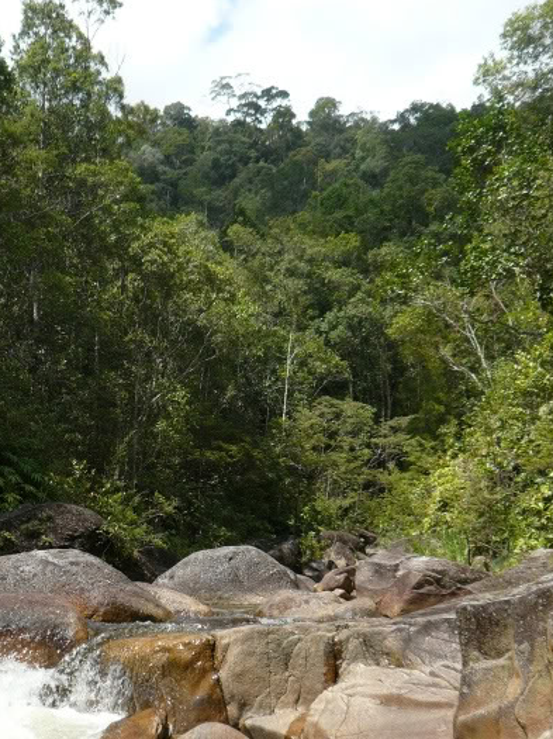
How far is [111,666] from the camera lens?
378 inches

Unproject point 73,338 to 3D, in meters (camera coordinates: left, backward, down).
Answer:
(4.99, -24.06, -0.76)

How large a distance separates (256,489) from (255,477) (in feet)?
1.41

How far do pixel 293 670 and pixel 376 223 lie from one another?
40.2 m

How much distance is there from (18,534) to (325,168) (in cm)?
5194

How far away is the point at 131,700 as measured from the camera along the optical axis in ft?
30.5

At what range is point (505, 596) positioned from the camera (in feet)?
26.2

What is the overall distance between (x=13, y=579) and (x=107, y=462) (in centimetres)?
1080

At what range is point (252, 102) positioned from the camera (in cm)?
7912

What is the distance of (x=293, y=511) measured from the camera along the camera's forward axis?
2895cm

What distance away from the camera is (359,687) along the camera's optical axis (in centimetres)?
848

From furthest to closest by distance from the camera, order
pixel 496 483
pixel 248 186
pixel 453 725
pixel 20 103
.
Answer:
pixel 248 186, pixel 20 103, pixel 496 483, pixel 453 725

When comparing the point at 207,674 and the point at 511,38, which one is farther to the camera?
the point at 511,38

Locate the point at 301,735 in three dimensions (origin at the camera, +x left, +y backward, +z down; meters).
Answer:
(-0.21, -8.36, 3.09)

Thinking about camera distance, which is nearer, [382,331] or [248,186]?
[382,331]

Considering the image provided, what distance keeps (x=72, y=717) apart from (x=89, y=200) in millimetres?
17796

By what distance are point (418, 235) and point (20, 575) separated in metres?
35.5

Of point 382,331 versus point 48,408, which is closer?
point 48,408

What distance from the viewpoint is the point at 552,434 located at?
495 inches

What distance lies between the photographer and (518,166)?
20.9 meters

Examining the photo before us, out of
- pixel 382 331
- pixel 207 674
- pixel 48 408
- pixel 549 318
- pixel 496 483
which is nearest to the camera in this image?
pixel 207 674

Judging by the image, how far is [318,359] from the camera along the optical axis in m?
34.4

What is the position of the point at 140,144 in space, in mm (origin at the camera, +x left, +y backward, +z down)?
(4066, -29228, -6688)
